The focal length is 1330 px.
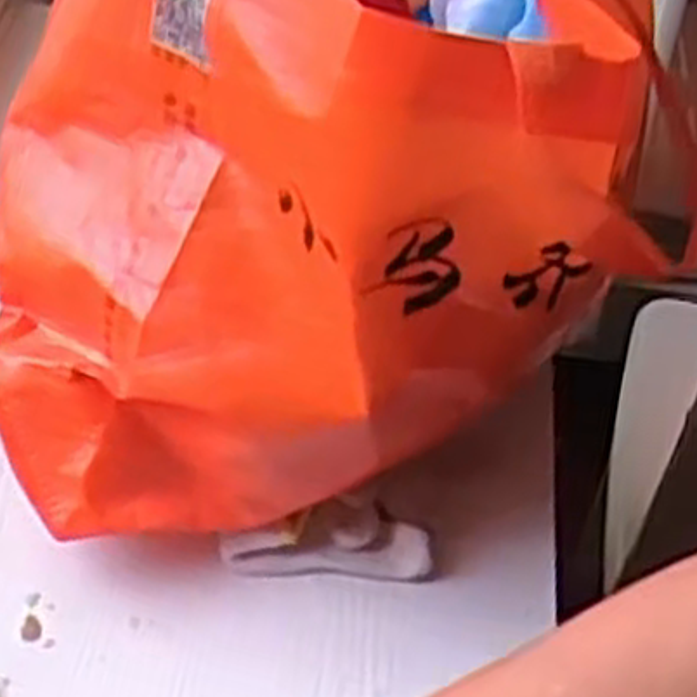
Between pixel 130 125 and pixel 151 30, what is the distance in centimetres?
5.5

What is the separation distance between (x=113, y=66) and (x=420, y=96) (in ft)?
0.616

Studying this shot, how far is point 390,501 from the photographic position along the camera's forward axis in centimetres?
70.5

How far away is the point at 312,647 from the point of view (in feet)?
2.204

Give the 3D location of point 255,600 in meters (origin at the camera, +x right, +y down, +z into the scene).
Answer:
(-0.047, 0.128, 0.680)

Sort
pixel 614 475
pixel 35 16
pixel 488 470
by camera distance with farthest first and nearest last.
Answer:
pixel 614 475 → pixel 35 16 → pixel 488 470

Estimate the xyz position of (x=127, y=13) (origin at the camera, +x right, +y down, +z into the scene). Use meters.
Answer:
(-0.100, -0.152, 0.597)

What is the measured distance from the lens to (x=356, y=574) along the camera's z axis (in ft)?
2.263

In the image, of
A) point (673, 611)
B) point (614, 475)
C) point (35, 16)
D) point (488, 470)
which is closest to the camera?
point (673, 611)

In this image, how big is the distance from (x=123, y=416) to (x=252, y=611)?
124 millimetres

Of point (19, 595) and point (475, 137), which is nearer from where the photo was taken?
point (475, 137)

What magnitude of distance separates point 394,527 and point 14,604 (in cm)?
19.5

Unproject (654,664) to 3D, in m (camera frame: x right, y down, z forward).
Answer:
(0.095, 0.098, 0.420)

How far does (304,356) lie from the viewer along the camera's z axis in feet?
1.893

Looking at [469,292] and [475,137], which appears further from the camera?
[469,292]

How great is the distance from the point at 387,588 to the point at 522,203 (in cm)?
24.9

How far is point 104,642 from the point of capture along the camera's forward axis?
65.0cm

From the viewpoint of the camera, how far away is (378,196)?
0.525 m

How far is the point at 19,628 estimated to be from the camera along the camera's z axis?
646 mm

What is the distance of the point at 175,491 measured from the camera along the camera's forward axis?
650mm

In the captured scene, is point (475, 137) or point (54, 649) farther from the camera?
point (54, 649)

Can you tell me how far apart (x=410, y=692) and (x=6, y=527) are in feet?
0.735

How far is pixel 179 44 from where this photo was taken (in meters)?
0.579
